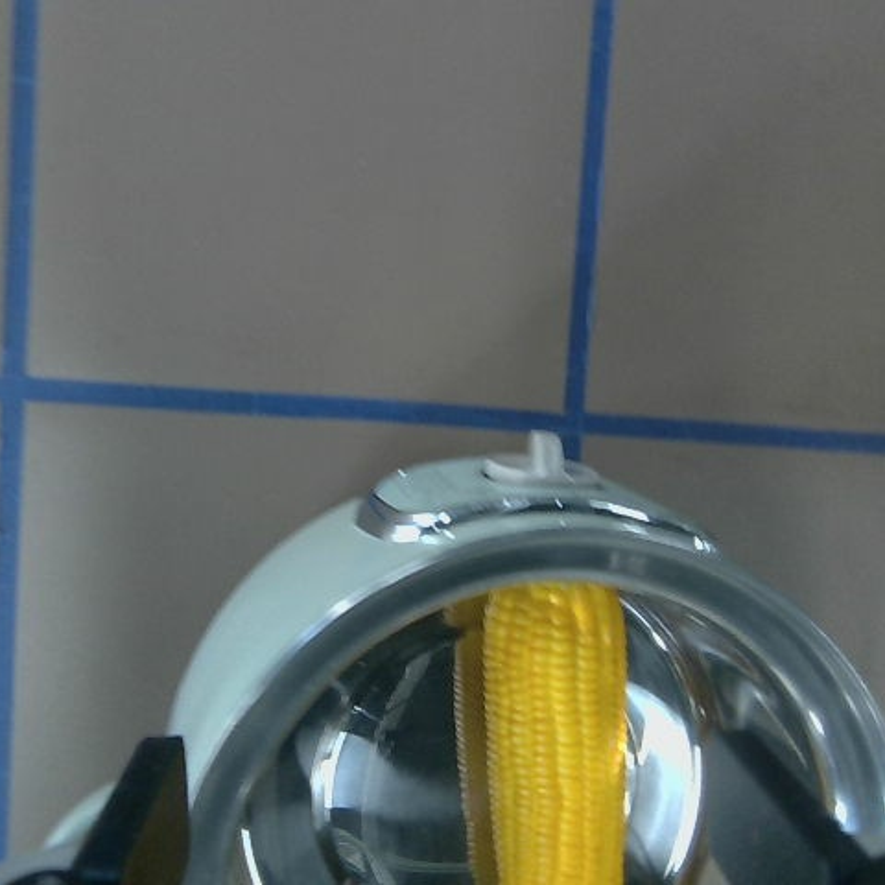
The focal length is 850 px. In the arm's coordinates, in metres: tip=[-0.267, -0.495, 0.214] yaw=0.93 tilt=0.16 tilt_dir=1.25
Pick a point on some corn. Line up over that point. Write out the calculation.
Corn: pixel (550, 653)
Spot straight below the gripper: (372, 633)
Gap right in the picture: about 0.068 m
Gap up in the picture: about -0.022 m
Picture right, in the arm's axes = (cos(yaw), sin(yaw)) = (cos(0.93), sin(0.93)) = (0.598, 0.802)
Picture up, in the arm's axes = (-sin(yaw), cos(yaw)) = (-0.802, 0.598)
Move = gap right * picture right + gap up * picture up = 0.068 * (0.598, 0.802) + (-0.022) * (-0.802, 0.598) = (0.058, 0.041) m
Target = tip + move = (-0.267, -0.495) + (0.058, 0.041) = (-0.209, -0.454) m
Length of the move = sqrt(0.058^2 + 0.041^2) = 0.071 m
Lined up to begin with (within 0.02 m)? 0.071 >= 0.02, so no
